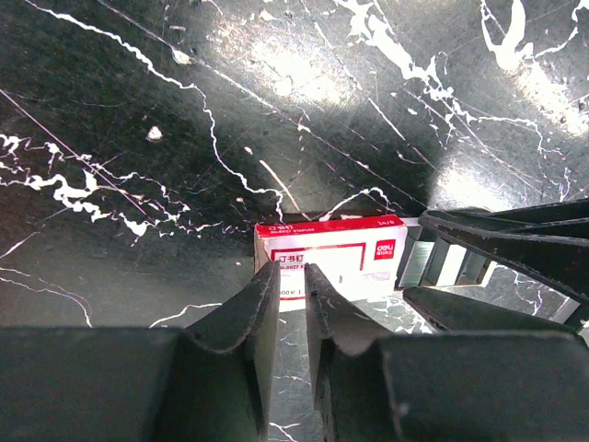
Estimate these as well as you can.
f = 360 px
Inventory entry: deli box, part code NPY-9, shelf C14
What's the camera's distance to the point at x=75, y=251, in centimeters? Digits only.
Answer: 13
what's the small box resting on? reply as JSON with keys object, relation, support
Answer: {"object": "small red and white box", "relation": "on", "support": "dark marble-patterned surface"}
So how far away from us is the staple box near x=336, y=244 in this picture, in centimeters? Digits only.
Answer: 15
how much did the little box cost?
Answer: Can't tell the price of the box from the photo.
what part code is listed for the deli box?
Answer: The listed part code is NPY-9.
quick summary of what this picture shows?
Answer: A small red and white box sits on a dark surface with white marble veins, with black gripper fingers at the bottom edge and another black jaw-like item reaching in from the right.
